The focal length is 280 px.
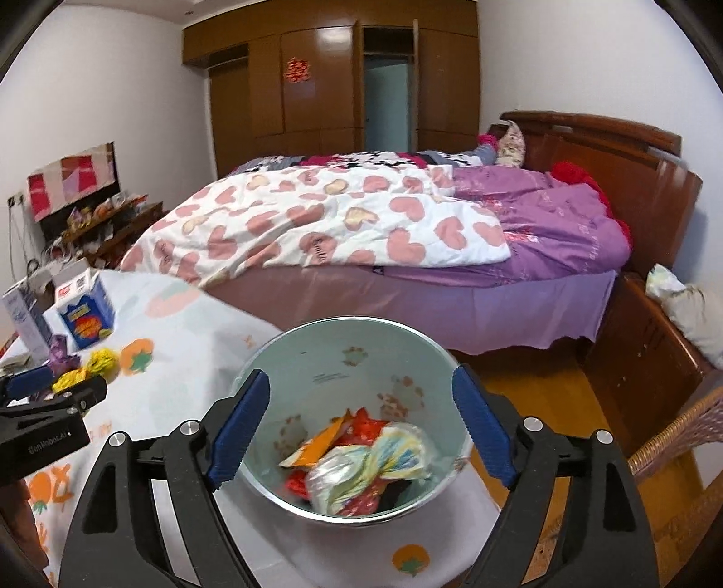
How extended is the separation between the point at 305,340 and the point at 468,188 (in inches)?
42.10

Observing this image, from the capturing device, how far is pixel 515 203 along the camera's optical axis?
98.7cm

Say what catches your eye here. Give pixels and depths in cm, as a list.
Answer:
- pale green trash bin (344,344): 33.0 cm
- pale crumpled wrapper (385,467): 25.3 cm
- heart-print quilt (317,217): 80.5 cm

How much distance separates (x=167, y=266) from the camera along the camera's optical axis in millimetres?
771

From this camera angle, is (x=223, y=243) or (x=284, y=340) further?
(x=223, y=243)

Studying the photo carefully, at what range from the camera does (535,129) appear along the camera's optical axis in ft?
4.733

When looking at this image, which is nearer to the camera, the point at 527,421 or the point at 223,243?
the point at 527,421

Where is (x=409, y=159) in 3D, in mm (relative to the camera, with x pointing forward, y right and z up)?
(1580, 299, 833)

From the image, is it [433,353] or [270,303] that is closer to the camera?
[433,353]

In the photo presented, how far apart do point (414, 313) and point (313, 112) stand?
289.1 cm

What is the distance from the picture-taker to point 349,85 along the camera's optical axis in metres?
2.466

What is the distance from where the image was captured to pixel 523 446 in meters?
0.064

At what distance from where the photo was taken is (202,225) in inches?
31.76

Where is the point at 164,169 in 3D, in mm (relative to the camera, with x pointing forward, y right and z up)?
(2418, -2272, 1453)

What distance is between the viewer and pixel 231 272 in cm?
75.2

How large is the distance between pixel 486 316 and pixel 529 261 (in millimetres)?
215

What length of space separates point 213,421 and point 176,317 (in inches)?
10.96

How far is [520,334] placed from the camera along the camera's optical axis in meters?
0.830
